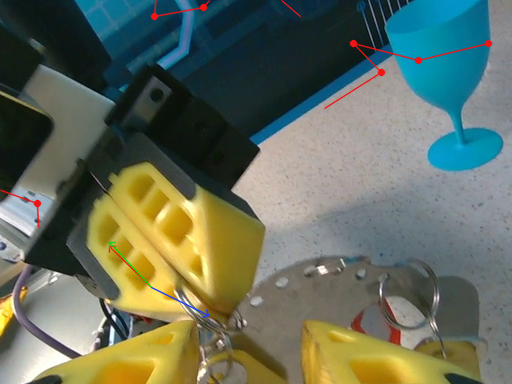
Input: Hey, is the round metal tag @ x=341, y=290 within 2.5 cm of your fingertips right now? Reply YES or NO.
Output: NO
